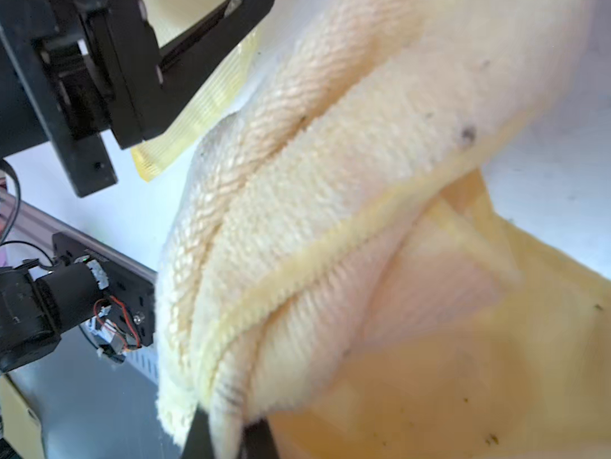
> Estimate the camera's range to the spot at (230, 2). [cm]
~14.7cm
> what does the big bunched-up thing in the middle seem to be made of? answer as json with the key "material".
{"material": "fabric"}
> From where the camera stands, is the yellow terry cloth near (389, 149) or the spot at (54, 386) closer?
the yellow terry cloth near (389, 149)
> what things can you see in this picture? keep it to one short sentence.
there are some pale yellow cloths on a white surface, black robot gripper parts, and a black motor-like part with wires.
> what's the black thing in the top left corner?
a robot gripper
